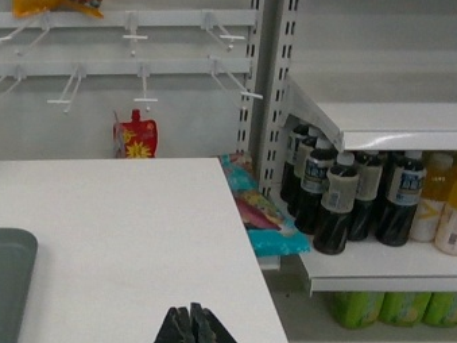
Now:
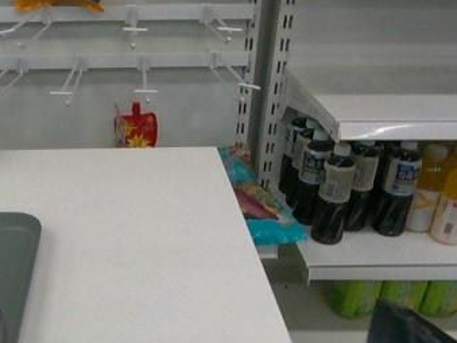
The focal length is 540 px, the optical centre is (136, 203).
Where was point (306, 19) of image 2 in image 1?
[309, 25]
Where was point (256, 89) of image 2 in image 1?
[258, 98]
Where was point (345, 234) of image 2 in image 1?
[348, 244]
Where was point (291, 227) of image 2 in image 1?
[294, 238]
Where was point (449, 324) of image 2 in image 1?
[453, 335]
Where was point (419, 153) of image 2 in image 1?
[424, 162]
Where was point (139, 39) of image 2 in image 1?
[139, 46]
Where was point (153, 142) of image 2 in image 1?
[152, 149]
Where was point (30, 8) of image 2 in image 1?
[28, 14]
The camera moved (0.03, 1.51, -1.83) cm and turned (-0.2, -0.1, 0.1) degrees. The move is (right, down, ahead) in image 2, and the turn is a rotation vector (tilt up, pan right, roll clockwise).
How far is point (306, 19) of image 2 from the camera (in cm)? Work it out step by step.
Same point in image 1: (309, 25)
Lens distortion: small
Corrected for the turn = (309, 25) rotated by (0.2, 0.1, -0.1) degrees = (310, 23)
Disparity in x = 310 - 306 = 4 px, too small to triangulate
Estimated depth ~ 111.4 cm
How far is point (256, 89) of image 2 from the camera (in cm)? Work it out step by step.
Same point in image 1: (258, 98)
Lens distortion: small
Corrected for the turn = (258, 98) rotated by (0.2, 0.1, -0.1) degrees = (259, 96)
Disparity in y = 96 - 89 = 7 px, too small to triangulate
Estimated depth ~ 118.9 cm
